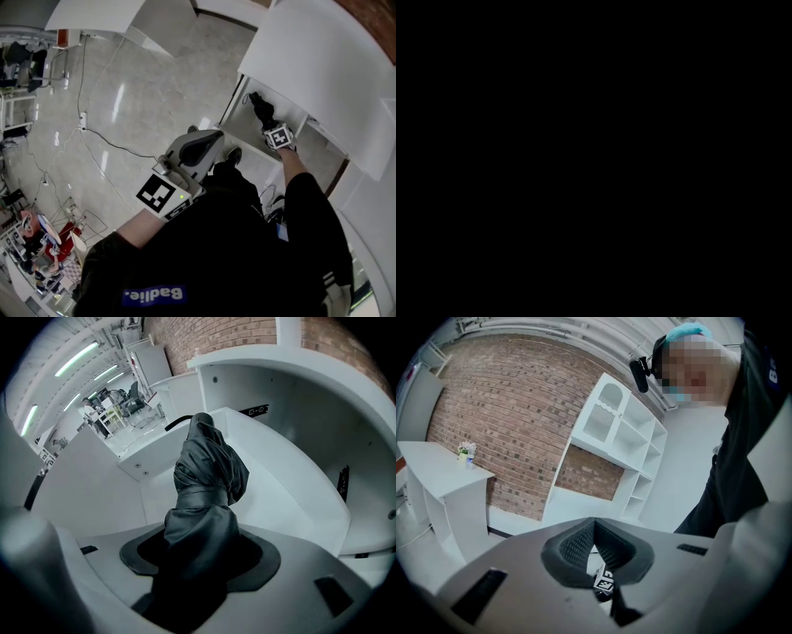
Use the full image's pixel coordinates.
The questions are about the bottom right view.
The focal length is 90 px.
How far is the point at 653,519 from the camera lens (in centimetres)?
102.9

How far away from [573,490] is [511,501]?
667mm

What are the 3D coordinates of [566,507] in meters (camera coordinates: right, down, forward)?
(-0.268, 0.330, 0.867)

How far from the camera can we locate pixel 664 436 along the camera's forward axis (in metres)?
0.956

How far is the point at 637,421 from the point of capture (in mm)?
986

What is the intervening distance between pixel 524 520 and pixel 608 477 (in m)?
1.041

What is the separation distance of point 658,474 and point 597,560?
1271 mm

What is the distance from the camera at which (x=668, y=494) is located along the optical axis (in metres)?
0.980

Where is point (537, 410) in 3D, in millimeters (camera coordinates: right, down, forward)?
(-516, -579, 683)

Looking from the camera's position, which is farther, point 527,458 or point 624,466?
point 624,466

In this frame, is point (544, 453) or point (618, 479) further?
point (618, 479)

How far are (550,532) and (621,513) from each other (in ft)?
2.985

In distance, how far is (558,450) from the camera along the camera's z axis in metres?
0.834

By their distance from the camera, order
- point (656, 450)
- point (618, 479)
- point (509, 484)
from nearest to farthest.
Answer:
point (509, 484)
point (656, 450)
point (618, 479)

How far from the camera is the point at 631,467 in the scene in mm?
832

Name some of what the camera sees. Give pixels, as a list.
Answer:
- brick wall (507, 410)

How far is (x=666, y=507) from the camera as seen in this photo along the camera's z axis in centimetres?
94.6

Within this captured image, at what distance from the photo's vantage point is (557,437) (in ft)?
2.639
